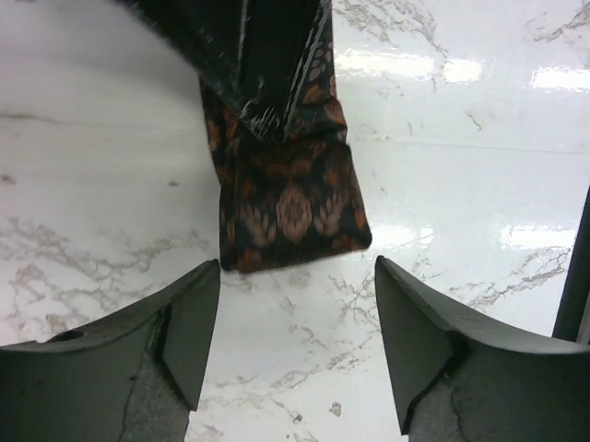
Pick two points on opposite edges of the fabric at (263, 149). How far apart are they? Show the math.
Actual size ≈ 6.5 cm
Edge pixels: (213, 159), (345, 134)
Size in the image = √((345 - 213)² + (159 - 134)²) = 134 px
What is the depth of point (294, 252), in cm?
15.3
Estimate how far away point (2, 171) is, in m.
0.175
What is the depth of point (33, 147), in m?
0.174
